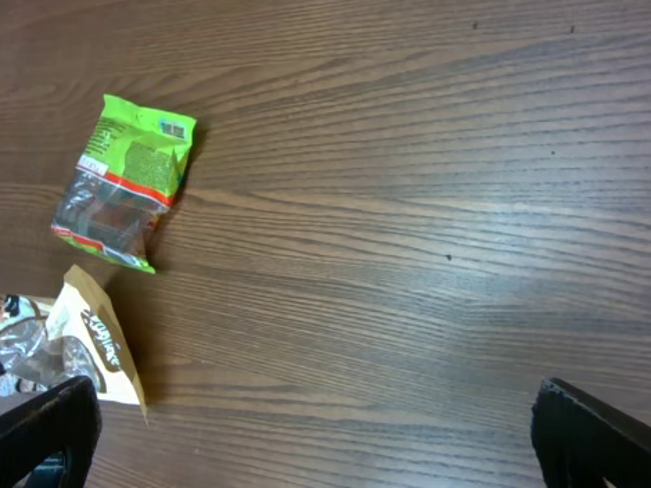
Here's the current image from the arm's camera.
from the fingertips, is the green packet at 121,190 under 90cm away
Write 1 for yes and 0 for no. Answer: 1
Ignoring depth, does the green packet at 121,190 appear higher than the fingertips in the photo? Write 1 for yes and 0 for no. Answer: 1
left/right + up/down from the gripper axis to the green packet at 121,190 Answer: left by 19.0cm, down by 7.0cm
